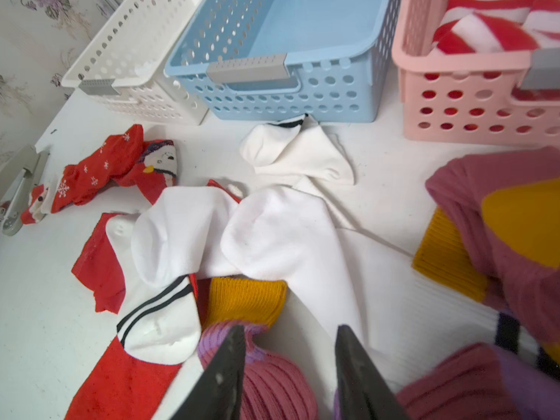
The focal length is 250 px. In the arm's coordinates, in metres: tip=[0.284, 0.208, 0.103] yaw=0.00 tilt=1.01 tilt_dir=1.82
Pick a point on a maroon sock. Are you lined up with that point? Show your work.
Maroon sock: pixel (273, 380)
Going straight down, the gripper lands at: (337, 341)
Gap right in the picture ≈ -0.040 m
Gap up in the picture ≈ -0.021 m
Picture right, in the arm's axes = (cos(yaw), sin(yaw)) = (cos(0.00), sin(0.00)) = (1.000, 0.000)
Picture up, in the arm's axes = (-sin(yaw), cos(yaw)) = (0.000, 1.000)
Move = gap right × picture right + gap up × picture up = -0.040 × (1.000, 0.000) + (-0.021) × (0.000, 1.000) = (-0.040, -0.021) m
New position = tip + move = (0.284, 0.208) + (-0.040, -0.021) = (0.244, 0.187) m
Length of the move = √((-0.040)² + (-0.021)²) = 0.045 m
Lined up (within 0.02 m)? 0.045 ≥ 0.02, so no
